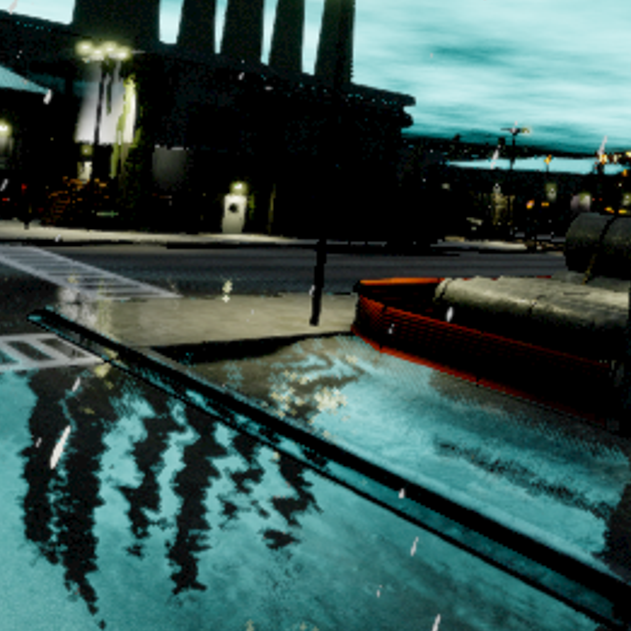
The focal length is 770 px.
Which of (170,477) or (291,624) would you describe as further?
(170,477)

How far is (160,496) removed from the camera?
10385 millimetres

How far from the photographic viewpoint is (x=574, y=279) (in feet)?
73.1

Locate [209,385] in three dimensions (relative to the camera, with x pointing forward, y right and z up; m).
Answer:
(14.40, -1.84, -1.11)

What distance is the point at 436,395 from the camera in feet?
51.7

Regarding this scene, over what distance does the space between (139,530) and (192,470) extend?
6.21 ft

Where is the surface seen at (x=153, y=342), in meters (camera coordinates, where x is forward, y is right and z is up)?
(17.48, -3.46, -0.43)

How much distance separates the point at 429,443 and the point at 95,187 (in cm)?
3397

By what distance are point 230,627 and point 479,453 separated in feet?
21.9

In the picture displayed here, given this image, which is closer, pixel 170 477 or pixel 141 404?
pixel 170 477

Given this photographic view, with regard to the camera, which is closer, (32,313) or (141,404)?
(141,404)

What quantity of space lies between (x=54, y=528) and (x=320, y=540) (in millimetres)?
2934

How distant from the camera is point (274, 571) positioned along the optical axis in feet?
28.8

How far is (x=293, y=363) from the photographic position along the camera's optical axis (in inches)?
710

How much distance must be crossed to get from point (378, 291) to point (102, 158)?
38.3 meters

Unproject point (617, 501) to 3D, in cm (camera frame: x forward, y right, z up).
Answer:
(1168, 438, -258)

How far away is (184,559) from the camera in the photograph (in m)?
8.90

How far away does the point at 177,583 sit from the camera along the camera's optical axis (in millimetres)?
8427

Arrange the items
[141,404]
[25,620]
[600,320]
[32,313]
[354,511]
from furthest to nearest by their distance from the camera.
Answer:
1. [32,313]
2. [600,320]
3. [141,404]
4. [354,511]
5. [25,620]

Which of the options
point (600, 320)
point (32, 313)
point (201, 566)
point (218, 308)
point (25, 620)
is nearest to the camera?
point (25, 620)

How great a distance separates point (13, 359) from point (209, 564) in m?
9.02

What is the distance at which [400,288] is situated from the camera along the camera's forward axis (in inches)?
909

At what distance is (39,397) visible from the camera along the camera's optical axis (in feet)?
45.7
